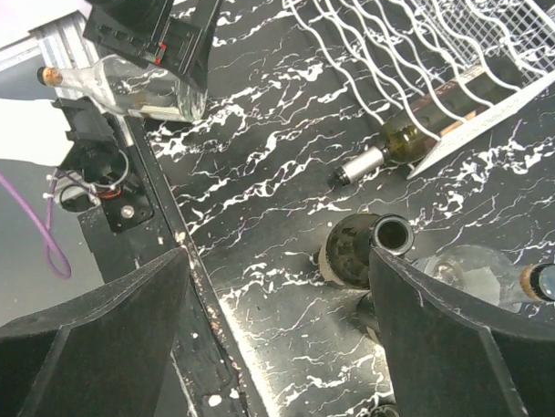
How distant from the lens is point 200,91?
16.39 inches

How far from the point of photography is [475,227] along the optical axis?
1.715ft

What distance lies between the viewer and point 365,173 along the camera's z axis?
0.508 m

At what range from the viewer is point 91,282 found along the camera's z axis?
53.6cm

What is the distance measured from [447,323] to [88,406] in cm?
8.0

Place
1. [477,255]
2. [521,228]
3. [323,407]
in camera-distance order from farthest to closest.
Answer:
[521,228]
[323,407]
[477,255]

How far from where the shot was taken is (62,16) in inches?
24.95

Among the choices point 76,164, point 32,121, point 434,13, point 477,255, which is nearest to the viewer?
point 477,255

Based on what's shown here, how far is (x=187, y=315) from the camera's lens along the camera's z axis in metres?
0.521

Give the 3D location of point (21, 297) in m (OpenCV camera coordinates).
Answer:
(-0.387, 0.133, 0.537)

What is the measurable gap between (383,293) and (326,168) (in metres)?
0.437

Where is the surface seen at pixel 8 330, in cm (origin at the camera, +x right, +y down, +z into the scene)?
(-5.0, 2.3, 6.6)

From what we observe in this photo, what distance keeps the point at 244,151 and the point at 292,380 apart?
34.4 centimetres

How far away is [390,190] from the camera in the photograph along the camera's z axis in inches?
21.33

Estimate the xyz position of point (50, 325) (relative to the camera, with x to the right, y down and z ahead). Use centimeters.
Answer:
(-4.5, 2.3, 7.0)

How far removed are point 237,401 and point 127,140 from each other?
436 mm

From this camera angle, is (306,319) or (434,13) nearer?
(306,319)

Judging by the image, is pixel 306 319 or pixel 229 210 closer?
pixel 306 319

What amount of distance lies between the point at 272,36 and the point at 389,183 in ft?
1.053

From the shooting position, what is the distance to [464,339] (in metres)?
0.073

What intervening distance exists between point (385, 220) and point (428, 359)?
15.7cm

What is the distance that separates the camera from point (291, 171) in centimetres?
55.7

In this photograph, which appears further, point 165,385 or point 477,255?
point 165,385
